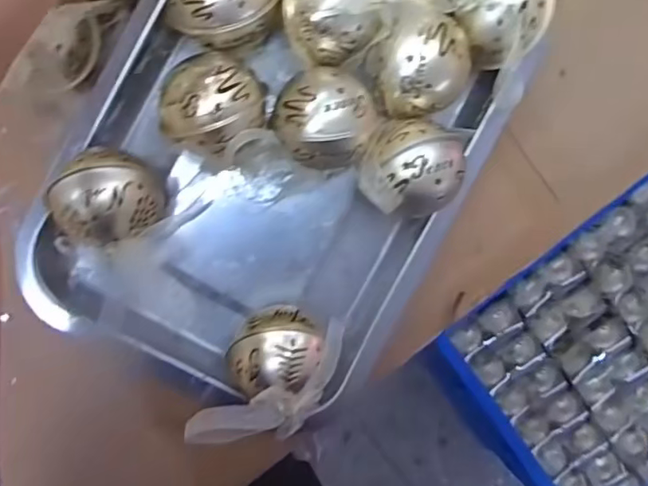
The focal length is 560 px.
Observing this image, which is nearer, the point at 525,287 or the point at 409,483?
the point at 525,287

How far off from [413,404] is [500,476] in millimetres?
284

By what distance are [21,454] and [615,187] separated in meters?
0.400

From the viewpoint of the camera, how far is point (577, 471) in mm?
856

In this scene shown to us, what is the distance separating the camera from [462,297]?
1.162ft

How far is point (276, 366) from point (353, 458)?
39.55 inches

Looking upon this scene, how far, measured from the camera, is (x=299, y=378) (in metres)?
0.288

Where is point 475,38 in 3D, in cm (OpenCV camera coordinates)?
(8.1, -11.0, 30.2)

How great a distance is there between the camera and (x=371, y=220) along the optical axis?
13.32 inches

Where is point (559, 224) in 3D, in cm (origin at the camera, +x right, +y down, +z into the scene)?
(14.8, -1.2, 35.5)

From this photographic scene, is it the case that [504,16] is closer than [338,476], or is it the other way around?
[504,16]

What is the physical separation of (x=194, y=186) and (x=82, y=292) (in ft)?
0.295

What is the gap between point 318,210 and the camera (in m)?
0.332

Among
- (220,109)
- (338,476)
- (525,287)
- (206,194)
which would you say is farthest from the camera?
(338,476)

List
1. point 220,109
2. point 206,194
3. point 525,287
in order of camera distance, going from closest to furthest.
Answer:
1. point 220,109
2. point 206,194
3. point 525,287

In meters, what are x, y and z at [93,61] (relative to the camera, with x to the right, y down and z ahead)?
(-0.126, -0.099, 0.301)

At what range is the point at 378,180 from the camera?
0.962 feet

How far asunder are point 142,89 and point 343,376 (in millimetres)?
204

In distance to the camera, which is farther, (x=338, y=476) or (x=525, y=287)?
(x=338, y=476)

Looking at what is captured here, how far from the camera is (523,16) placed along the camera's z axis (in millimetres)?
290

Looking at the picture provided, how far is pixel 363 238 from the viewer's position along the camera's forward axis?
1.113ft

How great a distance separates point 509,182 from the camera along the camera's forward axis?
350 millimetres

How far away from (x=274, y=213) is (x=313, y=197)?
2.5cm
